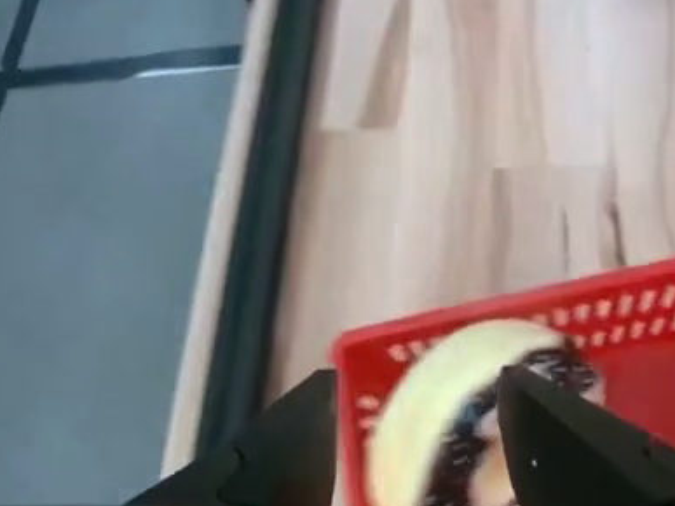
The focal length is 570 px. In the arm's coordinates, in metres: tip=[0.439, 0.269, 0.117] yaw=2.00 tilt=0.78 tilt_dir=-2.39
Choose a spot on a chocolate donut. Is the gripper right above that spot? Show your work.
Chocolate donut: at (436, 477)
Going straight down, the gripper lands at: (460, 421)
Gap right in the image ≈ -0.007 m
Gap up in the image ≈ -0.013 m
Image right, in the arm's axes = (cos(yaw), sin(yaw)) = (cos(2.00), sin(2.00)) = (-0.416, 0.909)
Image up, in the arm's axes = (-sin(yaw), cos(yaw)) = (-0.909, -0.416)
Move = gap right × image right + gap up × image up = -0.007 × (-0.416, 0.909) + (-0.013) × (-0.909, -0.416) = (0.015, -0.001) m
Goal = tip + move = (0.439, 0.269) + (0.015, -0.001) = (0.454, 0.268) m
Distance to move = √(0.015² + (-0.001)²) = 0.015 m
Lined up (within 0.02 m)? 0.015 < 0.02, so yes
